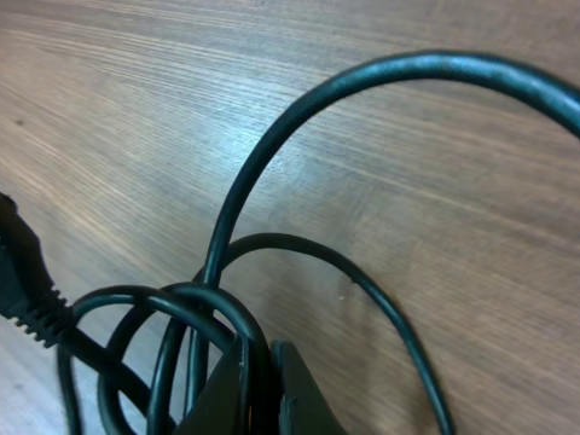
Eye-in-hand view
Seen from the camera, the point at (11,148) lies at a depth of 280 millimeters.
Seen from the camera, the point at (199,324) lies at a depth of 99 millimeters.
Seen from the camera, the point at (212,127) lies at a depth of 220 millimeters.
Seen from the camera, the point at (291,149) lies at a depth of 200 millimeters.
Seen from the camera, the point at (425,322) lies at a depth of 161 millimeters.
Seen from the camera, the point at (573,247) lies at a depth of 151 millimeters.
